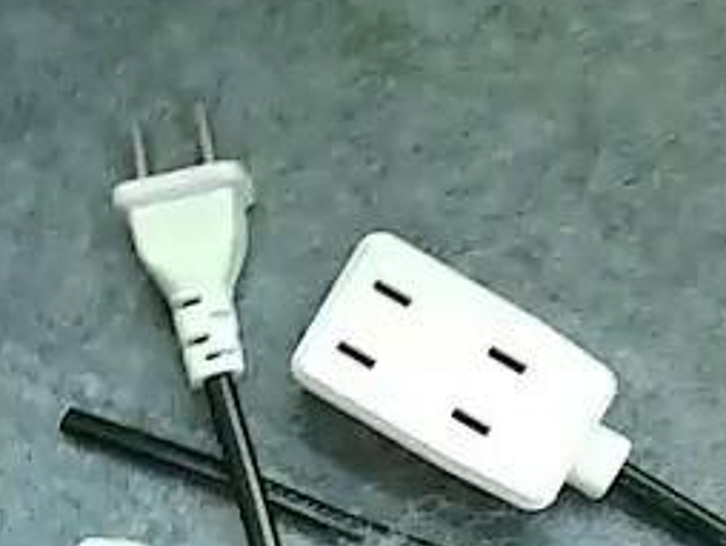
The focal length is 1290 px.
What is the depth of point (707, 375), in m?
0.228
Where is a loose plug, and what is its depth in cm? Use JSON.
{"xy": [190, 232], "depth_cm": 23.4}
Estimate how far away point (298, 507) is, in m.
0.232
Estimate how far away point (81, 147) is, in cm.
24.4
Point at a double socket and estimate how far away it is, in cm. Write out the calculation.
Location: (458, 370)
Opposite edges: (327, 298), (595, 457)
Size in the image = √((595 - 327)² + (457 - 298)²) = 312 px
Physical size ≈ 5.3 cm
Distance from the camera = focal length × physical size / size in the image = 1290 × 5.3 / 312 = 21.9 cm
